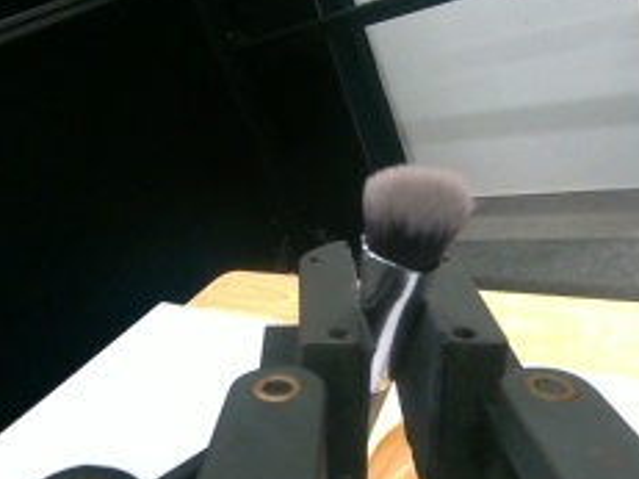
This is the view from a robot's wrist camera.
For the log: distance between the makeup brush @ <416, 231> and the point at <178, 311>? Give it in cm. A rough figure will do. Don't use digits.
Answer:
Sixty centimetres
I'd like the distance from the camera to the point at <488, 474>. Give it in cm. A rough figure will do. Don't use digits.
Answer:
Eight centimetres
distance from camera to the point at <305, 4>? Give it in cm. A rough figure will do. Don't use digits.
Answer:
One hundred thirty-five centimetres
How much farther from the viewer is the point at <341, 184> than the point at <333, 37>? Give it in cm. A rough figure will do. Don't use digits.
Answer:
Twenty centimetres
